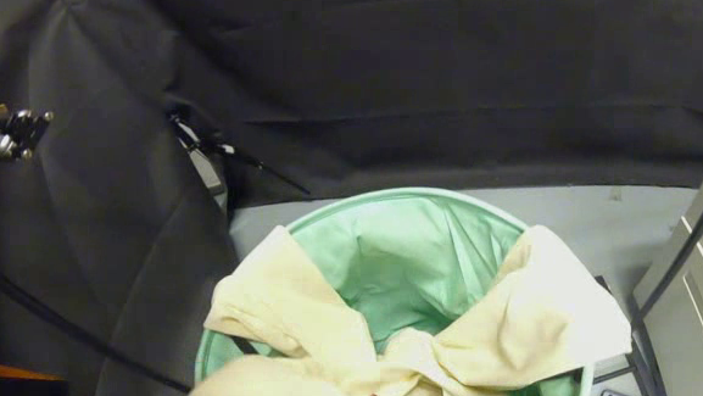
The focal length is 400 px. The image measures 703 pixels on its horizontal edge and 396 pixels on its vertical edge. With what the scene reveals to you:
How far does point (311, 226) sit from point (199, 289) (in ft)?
2.290

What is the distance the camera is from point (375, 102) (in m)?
0.940

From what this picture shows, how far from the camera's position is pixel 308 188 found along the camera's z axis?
117.7 cm

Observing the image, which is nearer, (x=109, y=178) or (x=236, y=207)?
(x=109, y=178)

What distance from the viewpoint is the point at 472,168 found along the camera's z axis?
41.10 inches

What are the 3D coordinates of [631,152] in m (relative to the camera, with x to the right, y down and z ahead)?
(0.759, -0.191, 0.881)

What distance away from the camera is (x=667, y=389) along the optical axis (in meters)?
0.476

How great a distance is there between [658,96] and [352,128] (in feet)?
2.629

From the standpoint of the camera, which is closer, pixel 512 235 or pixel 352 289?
pixel 512 235

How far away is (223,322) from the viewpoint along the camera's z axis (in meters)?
0.385

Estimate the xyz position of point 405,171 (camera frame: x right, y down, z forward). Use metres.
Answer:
(0.148, -0.088, 1.093)

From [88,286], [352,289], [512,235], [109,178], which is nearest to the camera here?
[512,235]

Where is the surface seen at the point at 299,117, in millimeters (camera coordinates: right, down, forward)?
(-139, -239, 990)

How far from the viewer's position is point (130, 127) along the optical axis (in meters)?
0.832

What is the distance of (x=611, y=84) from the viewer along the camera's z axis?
2.500 feet

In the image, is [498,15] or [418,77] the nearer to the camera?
[498,15]

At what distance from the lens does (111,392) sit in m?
0.638

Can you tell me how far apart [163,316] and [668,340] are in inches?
45.44

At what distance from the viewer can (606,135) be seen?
0.867m

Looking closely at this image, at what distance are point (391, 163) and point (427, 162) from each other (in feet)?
0.321

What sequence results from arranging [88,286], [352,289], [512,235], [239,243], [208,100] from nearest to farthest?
[512,235] → [352,289] → [88,286] → [208,100] → [239,243]

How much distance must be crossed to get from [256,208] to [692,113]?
1374mm

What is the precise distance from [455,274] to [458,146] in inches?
22.83
